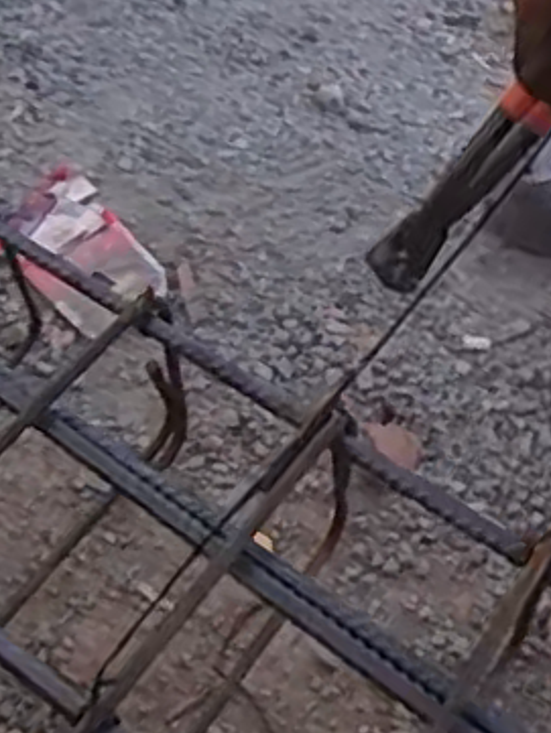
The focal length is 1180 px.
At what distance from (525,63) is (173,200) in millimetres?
393

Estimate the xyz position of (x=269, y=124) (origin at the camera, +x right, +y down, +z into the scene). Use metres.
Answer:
(-0.005, -0.189, 0.909)

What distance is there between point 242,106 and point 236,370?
246 mm

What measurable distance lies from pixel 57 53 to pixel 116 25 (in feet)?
0.19

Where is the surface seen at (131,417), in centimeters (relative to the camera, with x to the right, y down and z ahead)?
(-9.2, 3.2, 76.8)

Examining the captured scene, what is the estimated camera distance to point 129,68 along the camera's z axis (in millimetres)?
944

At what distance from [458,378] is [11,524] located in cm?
29.7

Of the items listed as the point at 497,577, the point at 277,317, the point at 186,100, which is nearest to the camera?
the point at 497,577

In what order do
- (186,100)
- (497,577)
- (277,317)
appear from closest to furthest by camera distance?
(497,577), (277,317), (186,100)

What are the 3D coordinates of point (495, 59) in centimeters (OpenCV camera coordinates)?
(18.2, -25.4, 95.6)

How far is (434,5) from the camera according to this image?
99.1cm

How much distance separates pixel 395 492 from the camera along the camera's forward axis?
0.73m

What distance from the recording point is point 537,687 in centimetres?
67.0

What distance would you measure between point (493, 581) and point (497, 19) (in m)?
0.51

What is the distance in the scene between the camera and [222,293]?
2.682 feet

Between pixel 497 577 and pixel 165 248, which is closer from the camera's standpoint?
pixel 497 577

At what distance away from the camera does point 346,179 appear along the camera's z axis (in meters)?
0.88

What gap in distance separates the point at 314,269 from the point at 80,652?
304 millimetres

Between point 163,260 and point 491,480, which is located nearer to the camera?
point 491,480

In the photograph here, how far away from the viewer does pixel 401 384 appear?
777 mm

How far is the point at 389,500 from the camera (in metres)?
0.73

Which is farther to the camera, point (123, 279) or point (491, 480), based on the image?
point (123, 279)

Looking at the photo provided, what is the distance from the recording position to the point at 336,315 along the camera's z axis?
2.642 feet
